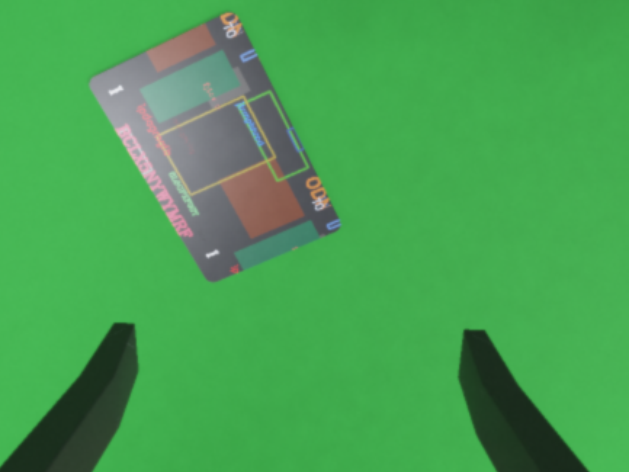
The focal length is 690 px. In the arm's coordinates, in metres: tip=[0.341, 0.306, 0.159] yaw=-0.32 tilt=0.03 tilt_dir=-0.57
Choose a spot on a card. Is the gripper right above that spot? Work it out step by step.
Card: at (217, 148)
Where the gripper would land: (290, 149)
Gap right in the image ≈ -0.024 m
Gap up in the image ≈ 0.000 m
Image right, in the arm's axes = (cos(yaw), sin(yaw)) = (cos(-0.32), sin(-0.32)) = (0.949, -0.315)
Image up, in the arm's axes = (-sin(yaw), cos(yaw)) = (0.315, 0.949)
Move = gap right · image right + gap up · image up = -0.024 · (0.949, -0.315) + 0.000 · (0.315, 0.949) = (-0.023, 0.008) m
New position = tip + move = (0.341, 0.306) + (-0.023, 0.008) = (0.318, 0.314) m
Distance to move = √((-0.023)² + 0.008²) = 0.024 m
Lined up (within 0.02 m)? 0.024 ≥ 0.02, so no
